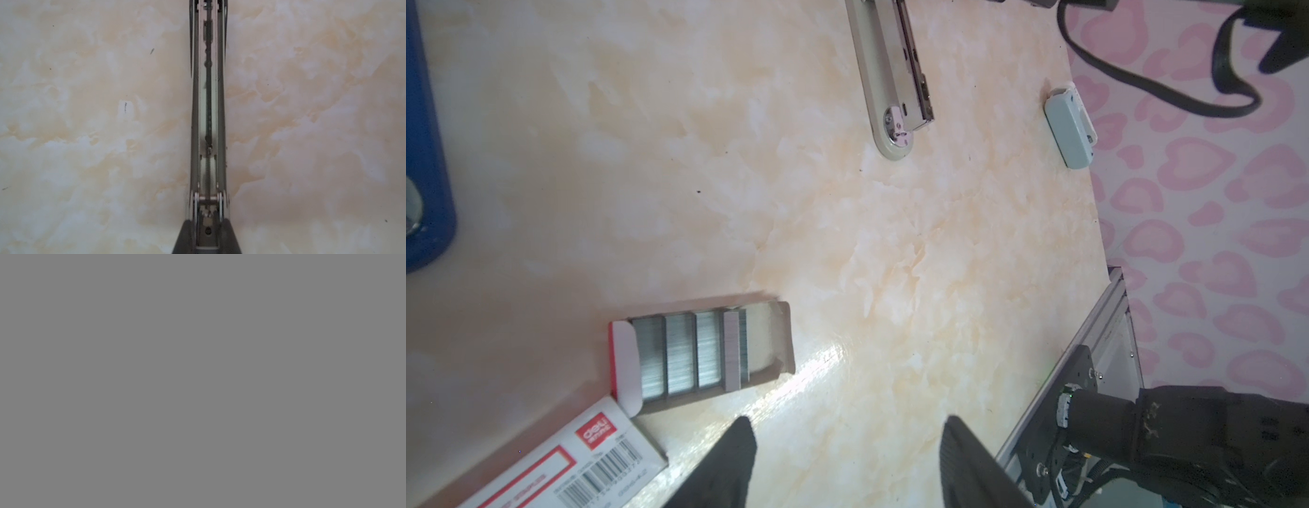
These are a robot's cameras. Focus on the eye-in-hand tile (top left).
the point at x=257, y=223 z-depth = 5.3 in.
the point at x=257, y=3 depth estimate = 6.5 in.
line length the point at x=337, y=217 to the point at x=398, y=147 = 2.7 in.
